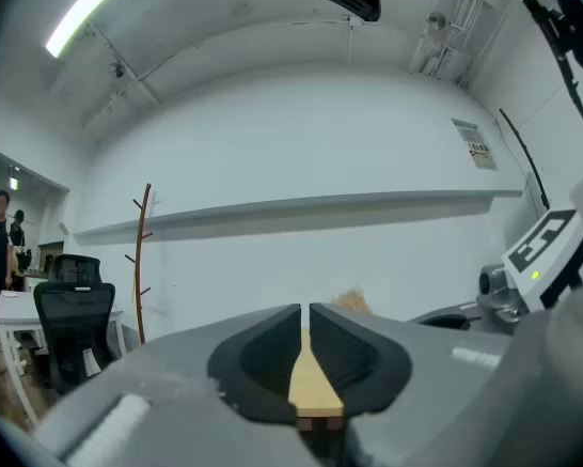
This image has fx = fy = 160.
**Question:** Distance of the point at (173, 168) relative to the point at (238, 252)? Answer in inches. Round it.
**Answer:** about 33 in

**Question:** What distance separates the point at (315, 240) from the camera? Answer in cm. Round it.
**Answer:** about 95 cm

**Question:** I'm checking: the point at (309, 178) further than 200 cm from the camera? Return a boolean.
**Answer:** false

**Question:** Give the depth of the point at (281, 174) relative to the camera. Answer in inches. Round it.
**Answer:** about 35 in

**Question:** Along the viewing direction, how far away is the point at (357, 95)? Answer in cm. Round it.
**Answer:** about 94 cm

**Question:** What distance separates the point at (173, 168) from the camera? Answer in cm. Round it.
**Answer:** about 101 cm

